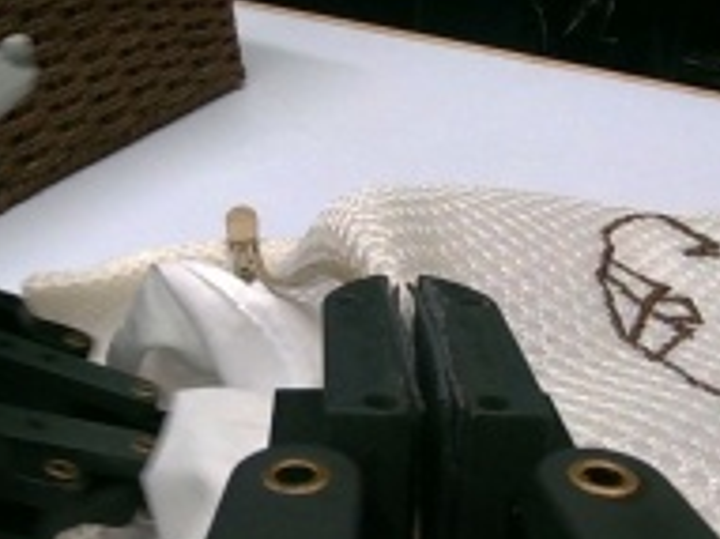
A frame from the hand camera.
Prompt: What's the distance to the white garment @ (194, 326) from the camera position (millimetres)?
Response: 194 mm

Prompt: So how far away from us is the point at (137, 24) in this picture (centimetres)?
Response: 44.3 cm

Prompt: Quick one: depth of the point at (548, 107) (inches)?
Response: 18.2 in

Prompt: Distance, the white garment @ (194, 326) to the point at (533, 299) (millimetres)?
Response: 132 mm

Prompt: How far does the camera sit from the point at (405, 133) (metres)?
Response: 0.448 m

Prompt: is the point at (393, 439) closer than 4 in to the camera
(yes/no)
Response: yes

